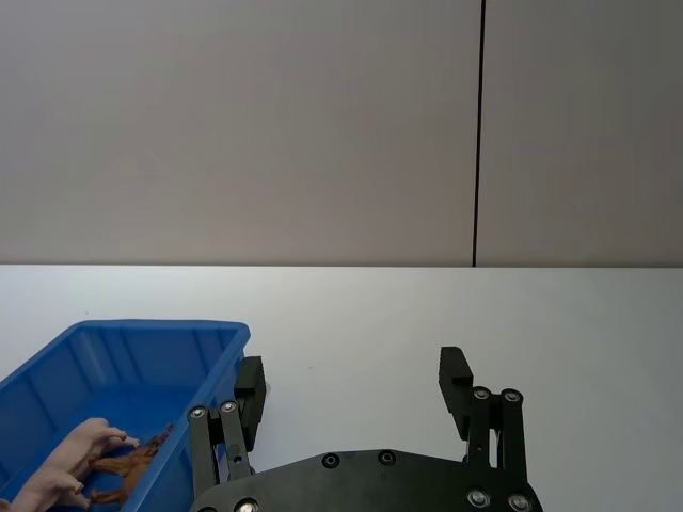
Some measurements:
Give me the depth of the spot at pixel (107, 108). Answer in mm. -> 575 millimetres
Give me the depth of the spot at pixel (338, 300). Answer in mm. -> 525 millimetres
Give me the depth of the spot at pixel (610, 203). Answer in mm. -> 501 millimetres
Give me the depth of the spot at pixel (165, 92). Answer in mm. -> 552 millimetres
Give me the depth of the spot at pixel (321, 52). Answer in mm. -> 495 millimetres
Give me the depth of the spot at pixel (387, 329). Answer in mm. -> 463 millimetres
